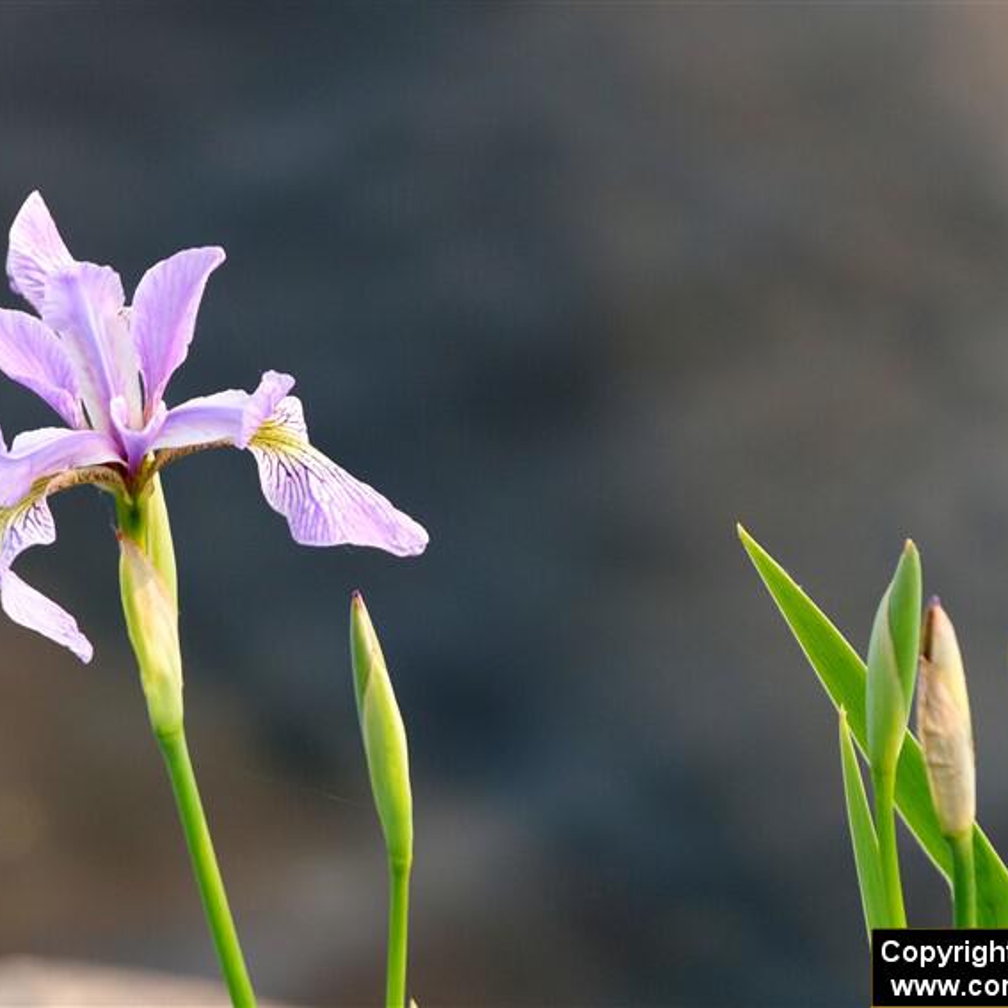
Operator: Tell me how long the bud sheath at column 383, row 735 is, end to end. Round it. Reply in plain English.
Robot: The estimated length of the bud sheath at column 383, row 735 is 4 cm.
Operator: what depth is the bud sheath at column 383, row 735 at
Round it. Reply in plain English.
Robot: The depth of the bud sheath at column 383, row 735 is 35 cm.
